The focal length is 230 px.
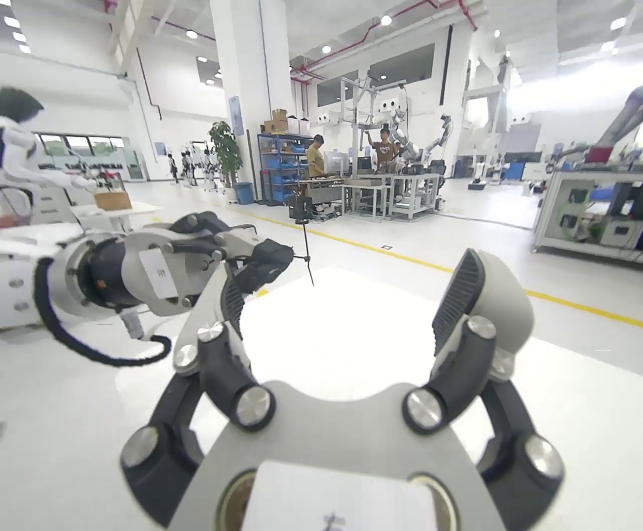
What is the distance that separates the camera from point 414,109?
6196 millimetres

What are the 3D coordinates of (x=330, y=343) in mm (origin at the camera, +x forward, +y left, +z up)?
(476, 21, -203)

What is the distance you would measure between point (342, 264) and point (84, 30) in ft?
29.40

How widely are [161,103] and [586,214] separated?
30.977ft

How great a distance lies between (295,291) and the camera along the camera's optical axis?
67.3cm

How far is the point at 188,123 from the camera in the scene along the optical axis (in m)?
6.68

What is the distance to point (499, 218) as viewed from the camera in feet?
13.02

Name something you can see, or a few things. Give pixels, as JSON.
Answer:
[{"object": "zip tie", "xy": [307, 253]}]

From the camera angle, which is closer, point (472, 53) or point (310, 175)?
point (310, 175)

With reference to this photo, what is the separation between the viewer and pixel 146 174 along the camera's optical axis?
6488 mm

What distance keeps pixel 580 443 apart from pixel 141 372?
69.5cm

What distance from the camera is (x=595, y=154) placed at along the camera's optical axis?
2.45m

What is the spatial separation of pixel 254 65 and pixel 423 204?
14.284 ft

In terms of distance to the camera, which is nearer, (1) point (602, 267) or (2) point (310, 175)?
(1) point (602, 267)

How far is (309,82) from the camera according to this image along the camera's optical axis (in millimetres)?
6874

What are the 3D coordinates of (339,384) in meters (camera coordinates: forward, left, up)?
(0.387, 0.002, -0.237)

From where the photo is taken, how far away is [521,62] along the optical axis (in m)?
5.13

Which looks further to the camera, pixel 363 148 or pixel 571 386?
pixel 363 148
